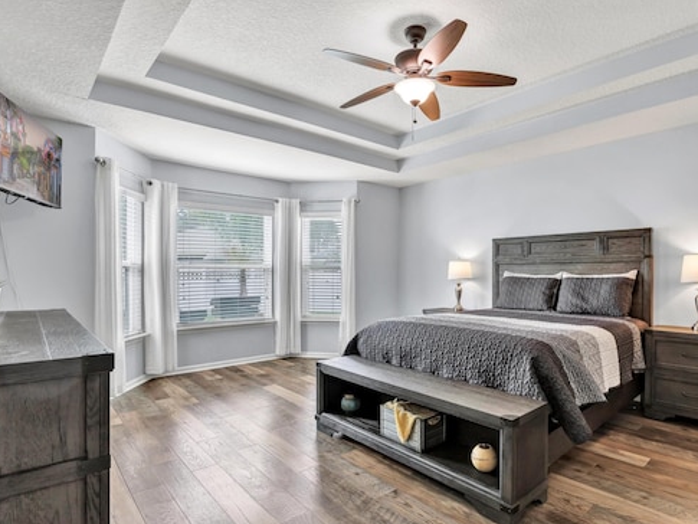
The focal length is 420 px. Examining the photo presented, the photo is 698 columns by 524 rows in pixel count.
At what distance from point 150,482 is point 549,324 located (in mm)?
2779

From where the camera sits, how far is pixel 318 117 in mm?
4029

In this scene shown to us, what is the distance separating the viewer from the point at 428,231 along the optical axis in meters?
5.60

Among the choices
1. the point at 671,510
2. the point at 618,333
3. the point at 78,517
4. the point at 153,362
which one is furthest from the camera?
the point at 153,362

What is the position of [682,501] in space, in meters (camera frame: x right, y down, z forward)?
(1.72, 1.24, 1.96)

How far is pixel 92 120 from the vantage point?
144 inches

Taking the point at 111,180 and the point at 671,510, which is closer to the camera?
the point at 671,510

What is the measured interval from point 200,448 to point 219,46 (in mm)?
2708

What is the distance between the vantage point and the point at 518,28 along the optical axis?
8.56 ft

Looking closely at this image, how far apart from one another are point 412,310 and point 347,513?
12.8ft

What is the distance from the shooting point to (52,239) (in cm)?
366

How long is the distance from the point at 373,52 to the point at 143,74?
5.25 feet

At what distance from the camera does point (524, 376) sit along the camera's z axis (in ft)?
7.15

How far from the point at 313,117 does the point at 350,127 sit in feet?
1.42

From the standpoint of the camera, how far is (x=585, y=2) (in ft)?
7.63

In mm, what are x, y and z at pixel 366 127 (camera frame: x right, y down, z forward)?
(197, -1391, 4389)

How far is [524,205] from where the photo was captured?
4.51 meters

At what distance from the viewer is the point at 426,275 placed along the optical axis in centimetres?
559

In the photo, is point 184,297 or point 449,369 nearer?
point 449,369

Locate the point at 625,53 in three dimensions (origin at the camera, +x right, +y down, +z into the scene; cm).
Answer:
(196, -147, 284)

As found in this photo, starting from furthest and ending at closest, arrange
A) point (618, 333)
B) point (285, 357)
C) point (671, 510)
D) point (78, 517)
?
point (285, 357) > point (618, 333) > point (671, 510) > point (78, 517)

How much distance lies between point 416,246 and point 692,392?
11.5ft

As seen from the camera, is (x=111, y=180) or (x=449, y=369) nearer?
(x=449, y=369)
